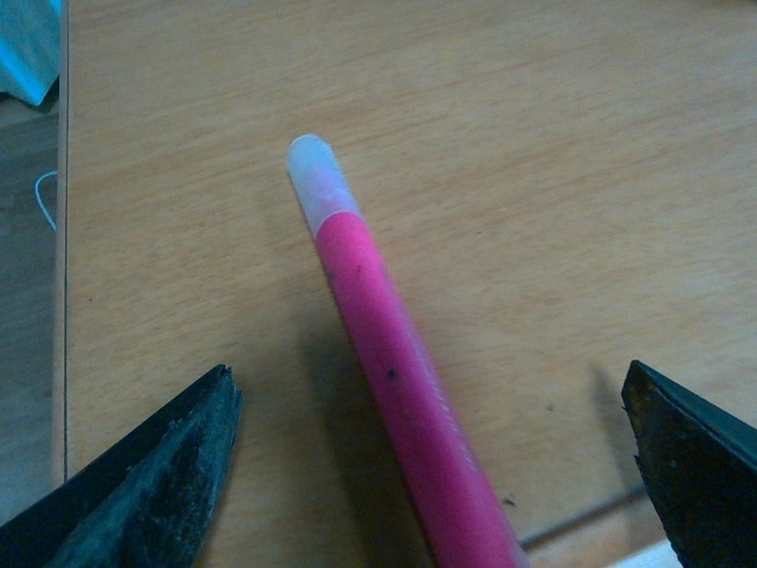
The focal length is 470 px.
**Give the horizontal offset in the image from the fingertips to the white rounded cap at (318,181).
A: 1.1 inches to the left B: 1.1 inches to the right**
A

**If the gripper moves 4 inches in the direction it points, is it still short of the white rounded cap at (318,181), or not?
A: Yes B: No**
B

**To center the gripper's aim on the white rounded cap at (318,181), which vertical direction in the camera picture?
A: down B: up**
B

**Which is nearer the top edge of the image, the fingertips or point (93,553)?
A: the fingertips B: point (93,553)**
A

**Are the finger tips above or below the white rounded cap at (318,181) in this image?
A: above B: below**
B

